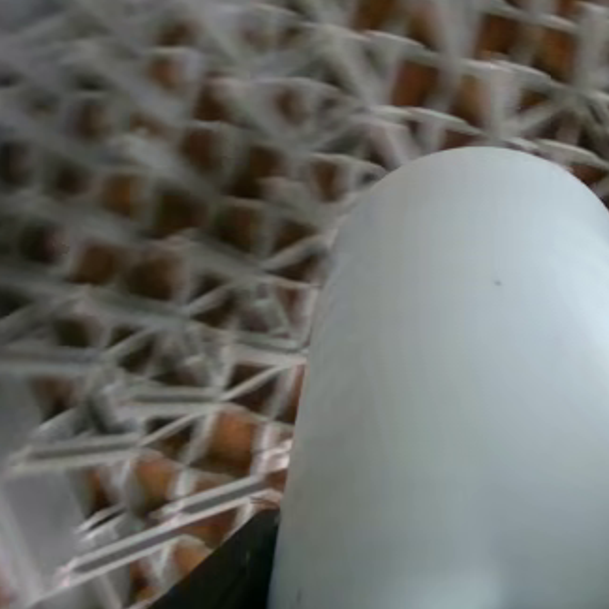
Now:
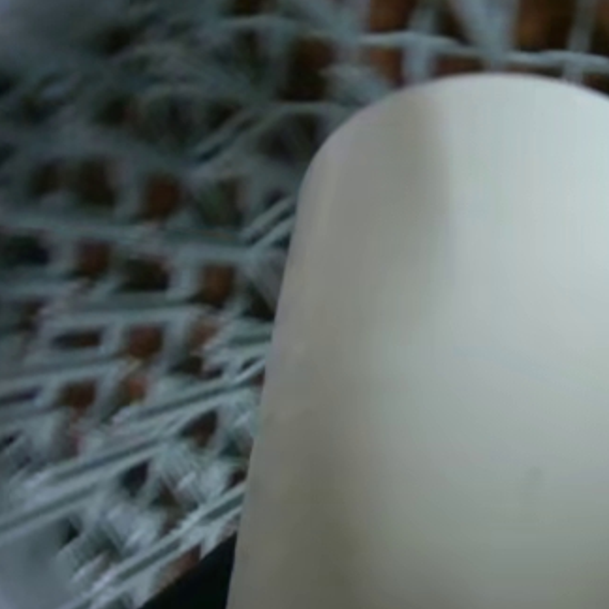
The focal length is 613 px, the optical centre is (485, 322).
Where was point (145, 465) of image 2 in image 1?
[157, 340]
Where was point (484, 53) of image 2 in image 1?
[529, 15]
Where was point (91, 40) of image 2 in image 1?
out of view
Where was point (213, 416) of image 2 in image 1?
[235, 298]
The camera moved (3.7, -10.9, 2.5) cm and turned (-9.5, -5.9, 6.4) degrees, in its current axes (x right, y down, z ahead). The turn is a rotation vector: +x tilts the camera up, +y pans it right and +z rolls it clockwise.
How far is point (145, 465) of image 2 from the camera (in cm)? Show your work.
Match in image 1: (157, 340)
Lens distortion: small
Without the rotation = (157, 340) rotated by (9.5, 5.9, -6.4) degrees = (231, 271)
Shift in y = 271 − 465 = -194 px
Pixels from centre = 271 − 322 = -51 px
Depth = (focal length × move down − pixels from centre × move ahead) / shift = (613 × (-10.9) − (-51) × 2.5) / (-194) = (-6681.7 − (-127.5)) / (-194) = -6554.2 / (-194) = 33.8 cm
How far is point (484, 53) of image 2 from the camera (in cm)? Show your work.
Match in image 1: (529, 15)
Lens distortion: small
Without the rotation = (529, 15) rotated by (9.5, 5.9, -6.4) degrees = (556, -136)
Shift in y = -136 − 53 = -189 px
Pixels from centre = -136 − 322 = -458 px
Depth = (focal length × move down − pixels from centre × move ahead) / shift = (613 × (-10.9) − (-458) × 2.5) / (-189) = (-6681.7 − (-1145)) / (-189) = -5536.7 / (-189) = 29.3 cm
